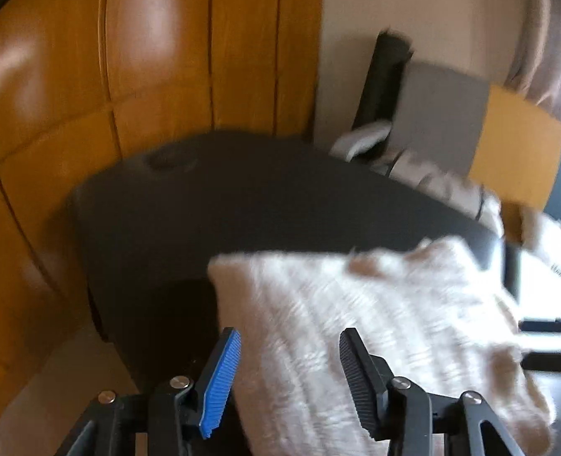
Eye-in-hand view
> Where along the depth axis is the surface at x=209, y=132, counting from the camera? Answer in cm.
About 76.4 cm.
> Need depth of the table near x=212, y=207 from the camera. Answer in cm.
About 39.7 cm.
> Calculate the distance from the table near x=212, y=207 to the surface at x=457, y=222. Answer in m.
About 0.429 m.
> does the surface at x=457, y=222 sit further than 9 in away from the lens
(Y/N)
Y.
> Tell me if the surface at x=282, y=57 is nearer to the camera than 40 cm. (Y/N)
N.
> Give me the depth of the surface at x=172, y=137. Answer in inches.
About 30.8 in.
